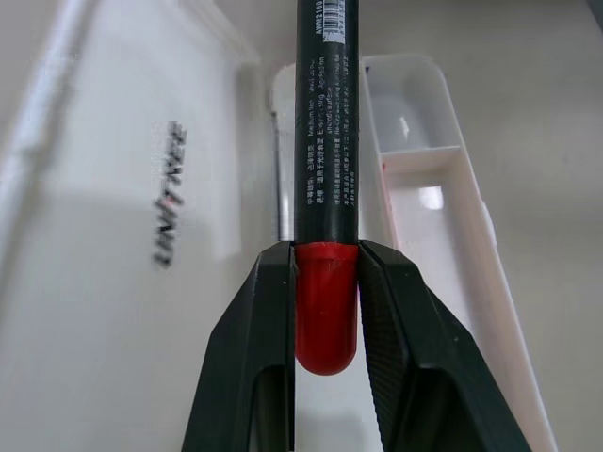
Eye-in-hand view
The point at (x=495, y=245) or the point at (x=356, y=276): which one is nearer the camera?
When the point at (x=495, y=245) and the point at (x=356, y=276) are compared by distance to the camera, the closer is the point at (x=356, y=276).
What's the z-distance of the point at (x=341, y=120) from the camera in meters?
Along the camera's viewing axis, the point at (x=341, y=120) is 0.097 m out.
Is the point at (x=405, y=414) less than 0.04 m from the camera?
no
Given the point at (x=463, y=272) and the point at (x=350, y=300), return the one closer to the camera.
Of the point at (x=463, y=272) and the point at (x=350, y=300), the lower depth value goes to the point at (x=350, y=300).
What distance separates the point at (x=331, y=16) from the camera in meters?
The point at (x=331, y=16) is at a depth of 0.099 m.
